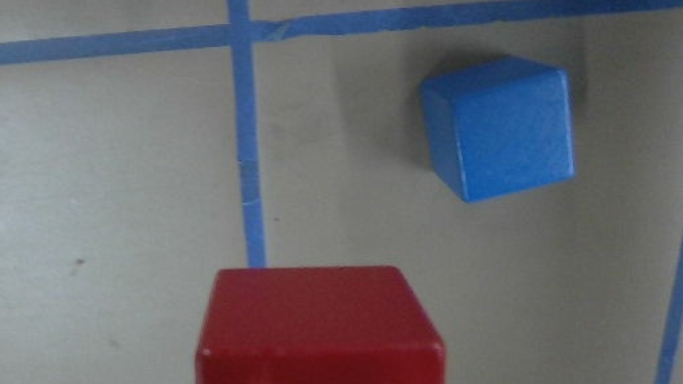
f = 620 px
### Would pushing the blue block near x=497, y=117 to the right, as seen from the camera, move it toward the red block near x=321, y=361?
No.

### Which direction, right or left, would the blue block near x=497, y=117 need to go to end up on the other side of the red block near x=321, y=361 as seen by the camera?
Left.

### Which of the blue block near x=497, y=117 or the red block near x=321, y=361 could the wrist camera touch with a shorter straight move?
The red block.

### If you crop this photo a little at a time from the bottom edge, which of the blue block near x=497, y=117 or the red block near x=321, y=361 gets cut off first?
The red block.

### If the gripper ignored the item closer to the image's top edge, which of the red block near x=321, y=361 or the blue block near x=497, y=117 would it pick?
The red block.

